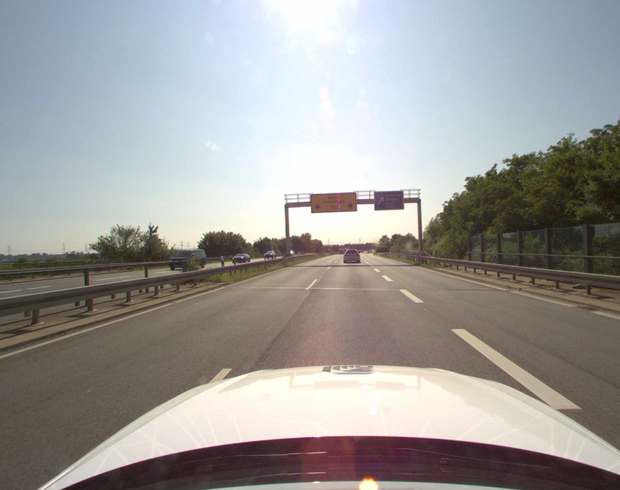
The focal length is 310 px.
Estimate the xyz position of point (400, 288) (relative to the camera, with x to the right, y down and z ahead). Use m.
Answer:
(3.46, 1.63, 11.43)

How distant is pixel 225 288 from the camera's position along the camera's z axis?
516 inches

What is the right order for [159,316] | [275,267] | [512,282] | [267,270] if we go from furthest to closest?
[275,267] → [267,270] → [512,282] → [159,316]

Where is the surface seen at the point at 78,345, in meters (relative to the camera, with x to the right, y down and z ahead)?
(-3.73, 1.62, 5.53)

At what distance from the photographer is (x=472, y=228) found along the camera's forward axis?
112ft

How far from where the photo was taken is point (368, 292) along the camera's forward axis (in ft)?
35.4

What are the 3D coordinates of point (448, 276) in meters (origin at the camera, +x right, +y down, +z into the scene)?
(7.32, 1.66, 15.68)

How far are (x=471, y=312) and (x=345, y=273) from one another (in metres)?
12.6

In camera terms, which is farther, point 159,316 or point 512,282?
point 512,282

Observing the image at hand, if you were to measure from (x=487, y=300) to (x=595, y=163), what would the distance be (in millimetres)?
17814

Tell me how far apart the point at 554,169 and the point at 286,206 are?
25841mm

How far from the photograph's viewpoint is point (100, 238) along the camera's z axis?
37006 mm

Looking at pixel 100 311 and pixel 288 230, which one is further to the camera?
pixel 288 230

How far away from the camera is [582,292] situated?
8.46 metres

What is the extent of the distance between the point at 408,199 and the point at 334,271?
17939 mm

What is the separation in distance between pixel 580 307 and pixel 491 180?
1429 inches

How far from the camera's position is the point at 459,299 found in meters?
8.65

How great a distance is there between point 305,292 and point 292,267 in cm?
1530

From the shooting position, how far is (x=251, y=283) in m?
14.9

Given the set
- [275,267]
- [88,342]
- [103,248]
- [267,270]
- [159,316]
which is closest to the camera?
[88,342]

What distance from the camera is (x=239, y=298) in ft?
33.7

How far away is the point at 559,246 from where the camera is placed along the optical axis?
66.5 ft

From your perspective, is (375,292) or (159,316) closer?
(159,316)
